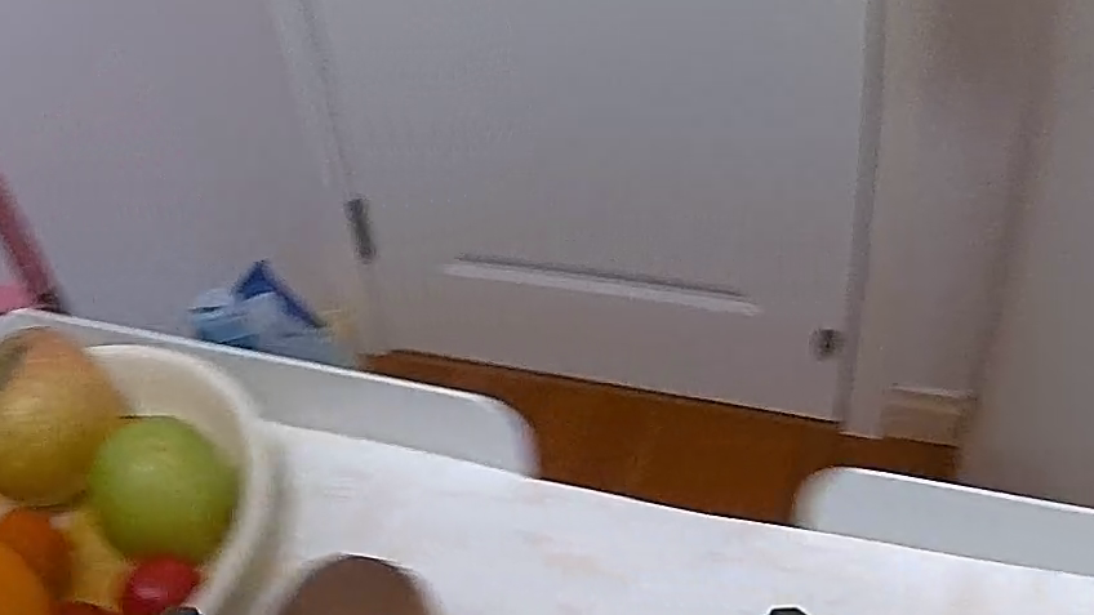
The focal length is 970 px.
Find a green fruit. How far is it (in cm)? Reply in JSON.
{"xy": [159, 482], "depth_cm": 32.3}
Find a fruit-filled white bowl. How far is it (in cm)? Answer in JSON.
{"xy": [159, 384], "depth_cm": 40.5}
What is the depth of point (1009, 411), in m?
0.962
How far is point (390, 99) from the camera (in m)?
1.340
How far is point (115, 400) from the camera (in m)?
0.380
